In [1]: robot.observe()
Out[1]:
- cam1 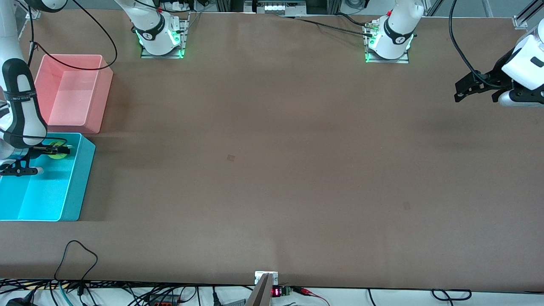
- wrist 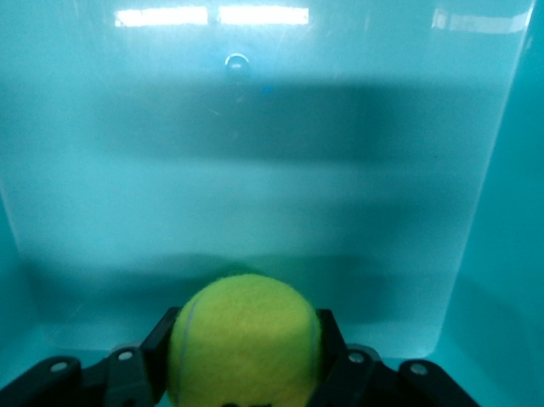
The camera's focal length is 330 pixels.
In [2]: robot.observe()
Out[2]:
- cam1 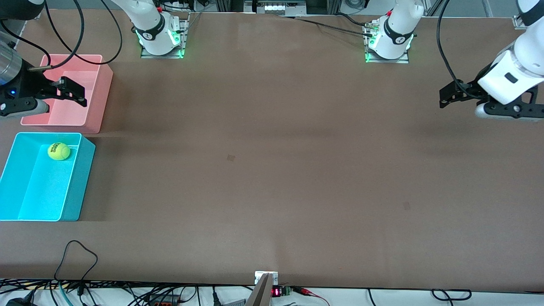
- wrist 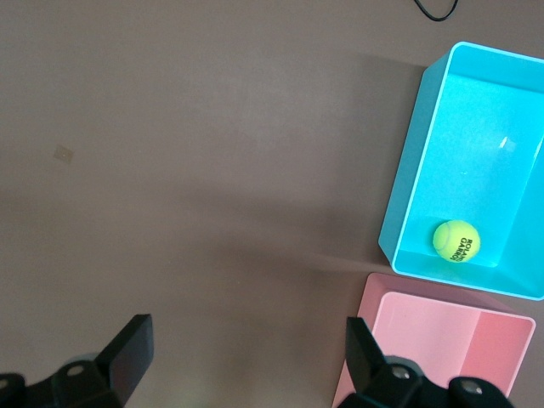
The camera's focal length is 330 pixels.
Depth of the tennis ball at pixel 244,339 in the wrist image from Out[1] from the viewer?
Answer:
4.8 inches
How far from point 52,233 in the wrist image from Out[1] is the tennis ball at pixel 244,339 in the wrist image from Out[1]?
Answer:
4.3 inches
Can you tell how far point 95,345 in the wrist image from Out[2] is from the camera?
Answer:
24.1 inches
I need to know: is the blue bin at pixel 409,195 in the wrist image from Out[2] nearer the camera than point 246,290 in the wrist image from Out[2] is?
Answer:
yes
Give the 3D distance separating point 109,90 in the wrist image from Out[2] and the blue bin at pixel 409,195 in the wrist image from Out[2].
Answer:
19.3 inches
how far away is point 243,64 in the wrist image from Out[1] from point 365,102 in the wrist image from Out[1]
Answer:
2.0 inches
